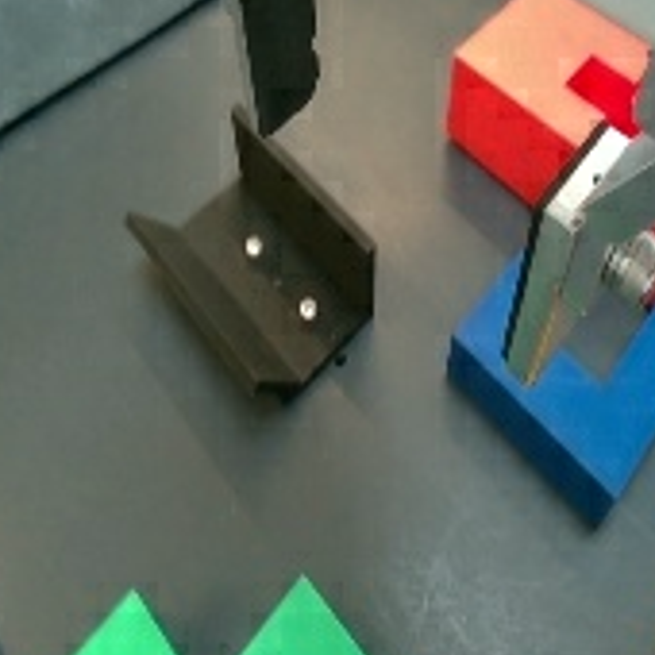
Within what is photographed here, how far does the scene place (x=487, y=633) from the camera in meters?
0.275

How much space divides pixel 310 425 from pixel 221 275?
92 millimetres

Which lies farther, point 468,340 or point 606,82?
point 606,82

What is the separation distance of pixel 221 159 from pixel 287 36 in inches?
10.53

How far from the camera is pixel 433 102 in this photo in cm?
43.9

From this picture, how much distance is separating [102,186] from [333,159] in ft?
0.514

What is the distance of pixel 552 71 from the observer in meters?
0.367

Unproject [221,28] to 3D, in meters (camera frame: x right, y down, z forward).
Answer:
(-0.084, -0.180, 0.487)

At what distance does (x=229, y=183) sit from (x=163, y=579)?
0.663 feet

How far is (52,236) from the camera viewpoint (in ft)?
1.298

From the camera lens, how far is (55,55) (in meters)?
0.448

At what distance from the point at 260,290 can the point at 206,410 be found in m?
0.063

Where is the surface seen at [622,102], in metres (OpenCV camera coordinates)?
(0.189, -0.108, 0.373)

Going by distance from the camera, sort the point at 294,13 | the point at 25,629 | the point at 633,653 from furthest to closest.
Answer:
the point at 25,629, the point at 633,653, the point at 294,13

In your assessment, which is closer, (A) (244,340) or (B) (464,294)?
(A) (244,340)

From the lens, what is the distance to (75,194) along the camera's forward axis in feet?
1.352

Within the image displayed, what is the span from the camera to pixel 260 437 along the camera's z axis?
326 millimetres

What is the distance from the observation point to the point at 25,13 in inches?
17.30

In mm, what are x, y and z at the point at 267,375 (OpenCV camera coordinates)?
(-30, 18, 307)

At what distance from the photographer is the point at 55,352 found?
0.356 meters

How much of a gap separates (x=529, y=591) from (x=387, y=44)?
0.327 metres

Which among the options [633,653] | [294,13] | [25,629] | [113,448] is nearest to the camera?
[294,13]

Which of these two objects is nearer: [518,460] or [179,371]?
[518,460]
